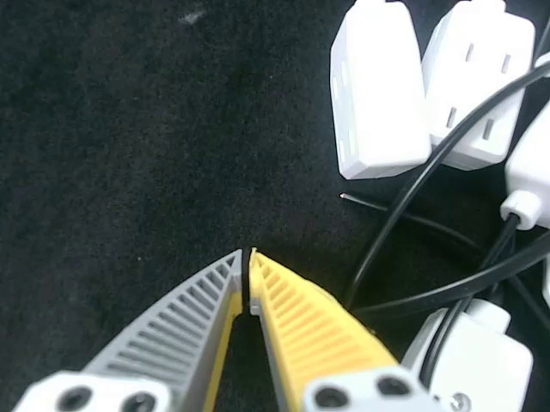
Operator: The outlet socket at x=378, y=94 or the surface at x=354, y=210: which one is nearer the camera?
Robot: The outlet socket at x=378, y=94.
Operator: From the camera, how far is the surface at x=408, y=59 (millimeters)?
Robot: 107 millimeters.
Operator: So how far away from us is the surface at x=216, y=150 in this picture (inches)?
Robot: 5.1 inches.
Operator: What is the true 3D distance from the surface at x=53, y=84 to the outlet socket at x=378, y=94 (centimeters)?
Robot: 10.2 centimeters.
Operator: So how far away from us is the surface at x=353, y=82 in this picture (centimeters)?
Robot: 10.7 centimeters.
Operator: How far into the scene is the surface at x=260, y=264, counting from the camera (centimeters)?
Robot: 11.8 centimeters.
